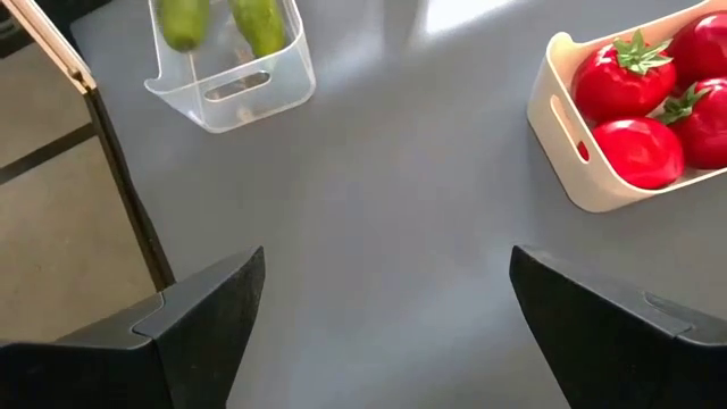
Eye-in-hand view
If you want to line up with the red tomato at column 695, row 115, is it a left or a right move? Right.
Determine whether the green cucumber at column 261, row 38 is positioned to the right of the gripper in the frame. Nope.
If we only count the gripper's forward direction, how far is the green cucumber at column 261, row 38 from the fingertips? Around 30.4 cm.
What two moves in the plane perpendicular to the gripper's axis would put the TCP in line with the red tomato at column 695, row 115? 23.8 cm right and 2.3 cm up.
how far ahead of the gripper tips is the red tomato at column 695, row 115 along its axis Around 18.4 cm.
